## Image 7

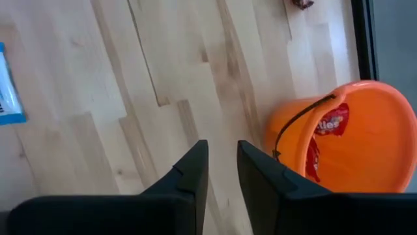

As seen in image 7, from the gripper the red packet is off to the right.
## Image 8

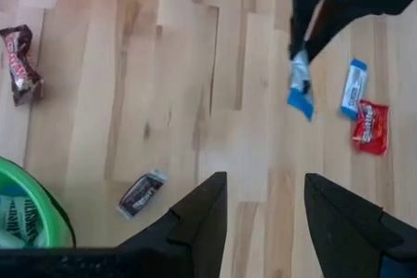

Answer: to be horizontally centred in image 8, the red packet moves left.
